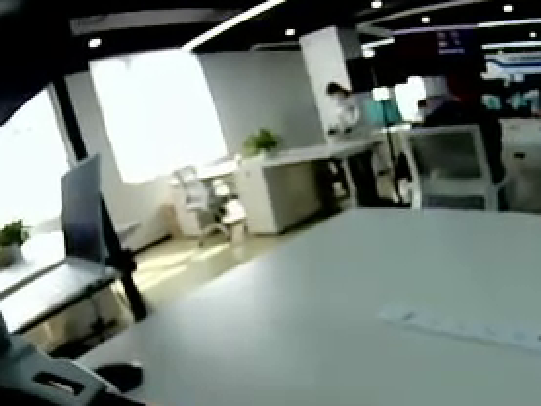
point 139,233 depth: 16 ft
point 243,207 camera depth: 14 ft
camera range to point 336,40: 19 ft
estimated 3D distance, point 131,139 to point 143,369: 15 ft
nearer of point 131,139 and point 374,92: point 374,92
